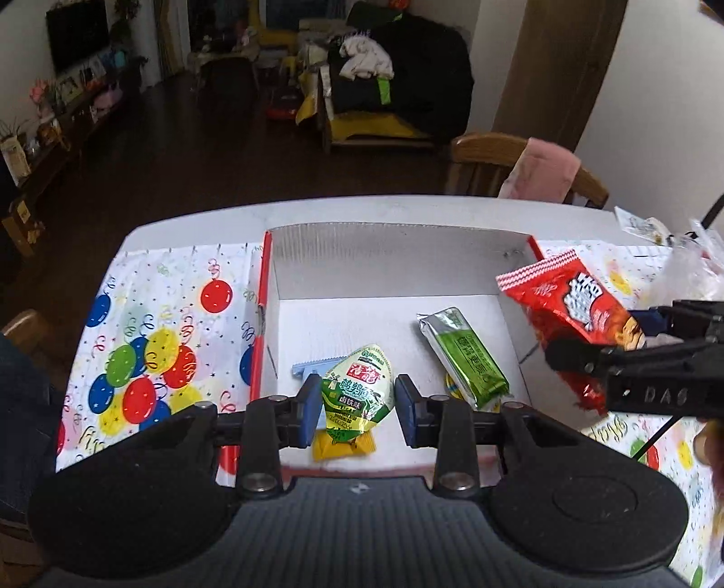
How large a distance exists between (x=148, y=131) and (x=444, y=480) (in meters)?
3.10

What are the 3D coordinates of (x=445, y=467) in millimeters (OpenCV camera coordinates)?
(19, 36, 66)

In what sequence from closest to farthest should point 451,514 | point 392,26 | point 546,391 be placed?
point 451,514
point 546,391
point 392,26

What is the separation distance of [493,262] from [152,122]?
3139mm

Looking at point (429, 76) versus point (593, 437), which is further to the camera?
point (429, 76)

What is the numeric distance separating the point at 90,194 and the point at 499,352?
2.44 meters

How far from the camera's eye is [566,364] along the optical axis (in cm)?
16.3

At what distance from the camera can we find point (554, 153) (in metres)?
0.66

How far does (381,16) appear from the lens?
222.0 cm

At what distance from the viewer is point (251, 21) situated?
296.1cm

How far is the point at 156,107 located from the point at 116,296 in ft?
10.95

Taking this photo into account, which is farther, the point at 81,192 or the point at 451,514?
the point at 81,192

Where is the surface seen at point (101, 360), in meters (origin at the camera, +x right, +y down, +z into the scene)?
(-0.303, 0.070, 0.310)

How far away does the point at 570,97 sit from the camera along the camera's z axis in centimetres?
178.2

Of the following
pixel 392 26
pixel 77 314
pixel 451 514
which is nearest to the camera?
pixel 451 514

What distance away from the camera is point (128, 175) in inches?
69.36

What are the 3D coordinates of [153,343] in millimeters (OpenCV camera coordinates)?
(-233, 48, 334)

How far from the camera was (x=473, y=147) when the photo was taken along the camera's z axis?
0.68 m

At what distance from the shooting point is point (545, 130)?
2015mm

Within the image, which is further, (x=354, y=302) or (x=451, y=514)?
(x=354, y=302)

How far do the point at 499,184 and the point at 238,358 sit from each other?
75.3cm

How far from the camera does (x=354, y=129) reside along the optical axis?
174.3cm

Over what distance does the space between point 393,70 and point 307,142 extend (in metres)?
0.78
